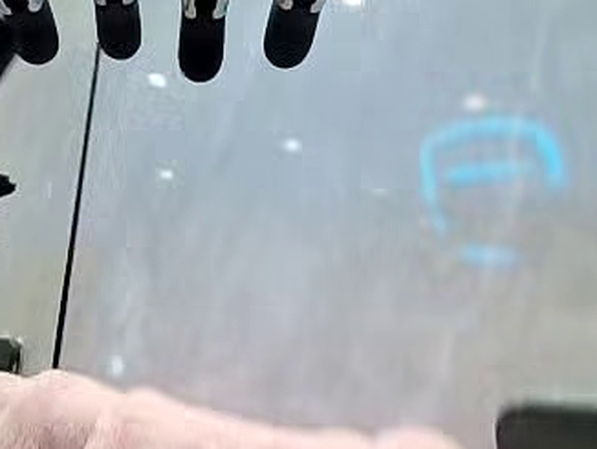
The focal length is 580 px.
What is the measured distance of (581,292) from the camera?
21.1cm

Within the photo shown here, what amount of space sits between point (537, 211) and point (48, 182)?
32.8cm

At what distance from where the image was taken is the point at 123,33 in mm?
178

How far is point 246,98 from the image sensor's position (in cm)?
31.7

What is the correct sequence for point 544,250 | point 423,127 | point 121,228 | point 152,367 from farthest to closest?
point 121,228
point 152,367
point 423,127
point 544,250

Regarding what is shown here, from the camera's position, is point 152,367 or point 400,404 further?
point 152,367

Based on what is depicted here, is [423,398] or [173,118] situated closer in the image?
[423,398]

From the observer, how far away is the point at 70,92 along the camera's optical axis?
1.403 ft

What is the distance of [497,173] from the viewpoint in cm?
23.5

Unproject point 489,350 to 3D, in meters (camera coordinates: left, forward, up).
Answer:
(-0.061, 0.220, -0.042)

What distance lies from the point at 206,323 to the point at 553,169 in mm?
161

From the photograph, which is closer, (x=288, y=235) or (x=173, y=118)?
(x=288, y=235)

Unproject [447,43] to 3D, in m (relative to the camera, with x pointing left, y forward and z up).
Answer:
(-0.060, 0.260, 0.076)

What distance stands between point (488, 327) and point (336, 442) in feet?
0.244

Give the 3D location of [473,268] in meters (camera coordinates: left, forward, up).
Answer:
(-0.060, 0.231, -0.015)

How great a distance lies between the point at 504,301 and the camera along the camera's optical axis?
222 mm

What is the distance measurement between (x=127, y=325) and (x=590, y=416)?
0.237m

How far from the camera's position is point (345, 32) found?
0.291 m

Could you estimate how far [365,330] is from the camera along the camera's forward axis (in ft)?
0.807

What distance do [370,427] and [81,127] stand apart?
0.955 feet

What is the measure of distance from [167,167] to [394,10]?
149 millimetres

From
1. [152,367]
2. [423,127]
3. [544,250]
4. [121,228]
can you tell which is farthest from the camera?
[121,228]

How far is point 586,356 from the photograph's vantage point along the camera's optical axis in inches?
8.09
